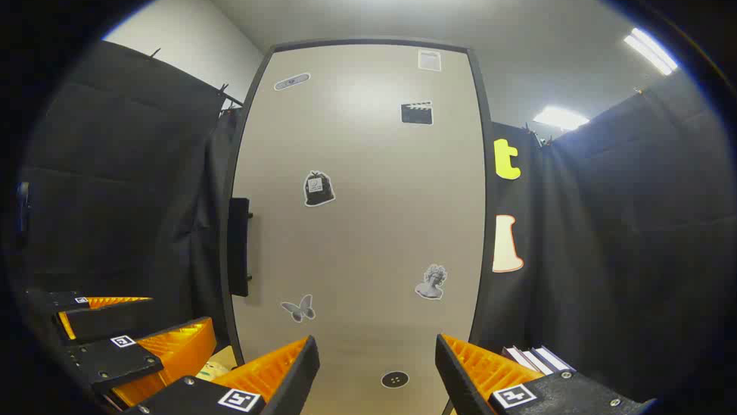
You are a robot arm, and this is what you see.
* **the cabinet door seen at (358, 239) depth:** 29.5 cm.
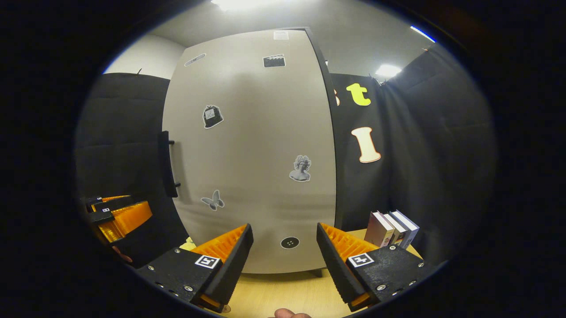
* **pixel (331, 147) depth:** 25.3 cm.
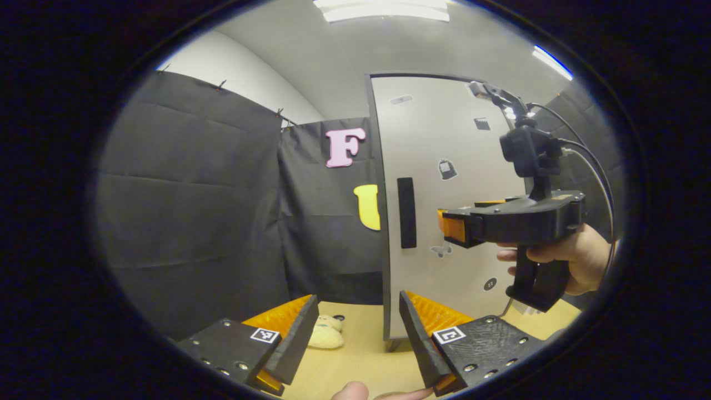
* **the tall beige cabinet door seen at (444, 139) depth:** 37.1 cm.
